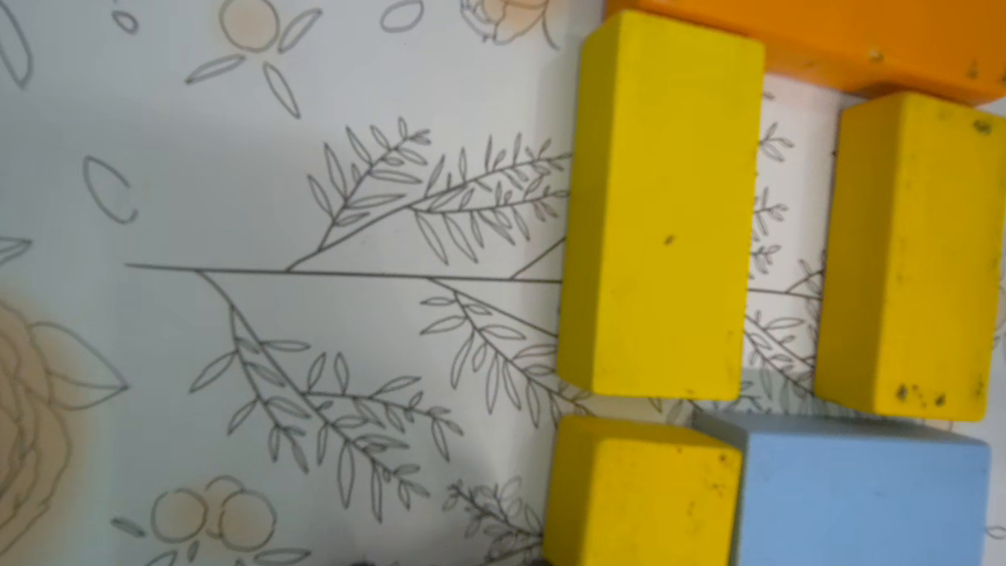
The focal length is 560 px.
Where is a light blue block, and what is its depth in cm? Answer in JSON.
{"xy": [865, 497], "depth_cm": 10.7}
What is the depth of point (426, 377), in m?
0.100
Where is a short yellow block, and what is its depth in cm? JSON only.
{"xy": [921, 153], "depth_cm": 10.9}
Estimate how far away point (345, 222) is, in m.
0.096
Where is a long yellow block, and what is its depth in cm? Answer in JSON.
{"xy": [673, 80], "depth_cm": 9.5}
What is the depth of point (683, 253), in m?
0.096
